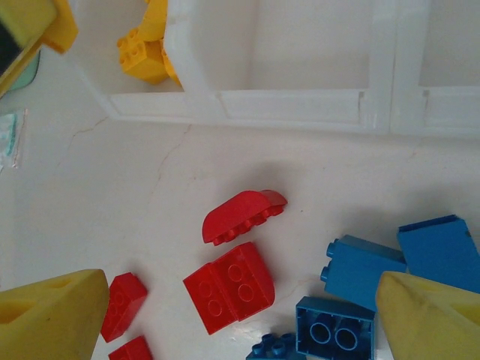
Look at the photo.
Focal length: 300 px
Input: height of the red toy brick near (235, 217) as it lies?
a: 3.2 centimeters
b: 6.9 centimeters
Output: a
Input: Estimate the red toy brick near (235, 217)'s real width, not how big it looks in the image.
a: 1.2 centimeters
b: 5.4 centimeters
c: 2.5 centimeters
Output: c
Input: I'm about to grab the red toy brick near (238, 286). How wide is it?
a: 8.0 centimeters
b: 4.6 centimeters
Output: b
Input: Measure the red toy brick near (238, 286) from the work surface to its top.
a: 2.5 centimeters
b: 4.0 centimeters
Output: a
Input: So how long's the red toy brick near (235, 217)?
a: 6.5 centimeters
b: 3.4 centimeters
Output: a
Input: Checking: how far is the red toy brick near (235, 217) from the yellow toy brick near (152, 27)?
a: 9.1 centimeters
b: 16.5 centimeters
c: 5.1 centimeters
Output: b
